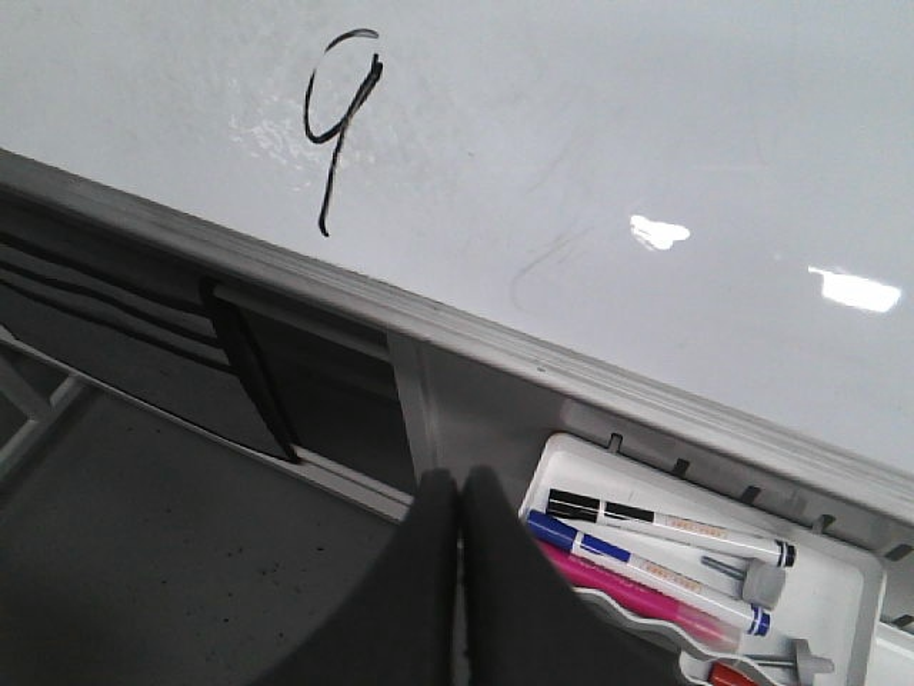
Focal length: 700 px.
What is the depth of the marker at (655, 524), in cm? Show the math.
Actual size ≈ 14.2 cm
Opposite edges: (549, 501), (794, 556)
Size in the image = √((794 − 549)² + (556 − 501)²) = 251 px
Depth = focal length × actual size ÷ size in the image = 700 × 14.2 ÷ 251 = 39.6 cm
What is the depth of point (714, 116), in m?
0.27
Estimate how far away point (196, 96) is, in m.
0.35
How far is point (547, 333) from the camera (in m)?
0.31
